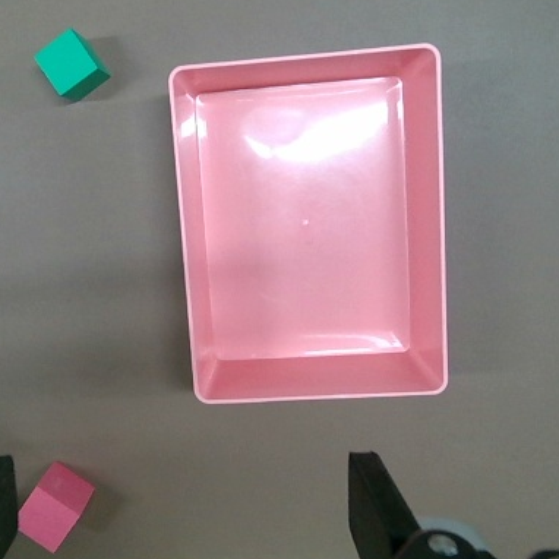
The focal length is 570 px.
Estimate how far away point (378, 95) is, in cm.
59.1
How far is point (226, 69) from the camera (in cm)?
51.9
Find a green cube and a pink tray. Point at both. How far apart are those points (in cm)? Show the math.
Green cube: at (68, 62), depth ≈ 56.8 cm
Pink tray: at (309, 154), depth ≈ 60.7 cm
Offset in the image plane ≈ 26.3 cm
Depth offset = 60.7 − 56.8 = 3.9 cm
Total distance = √(offset in the image plane² + depth offset²) = √(26.3² + 3.9²) = 26.6 cm
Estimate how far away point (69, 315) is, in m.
0.66
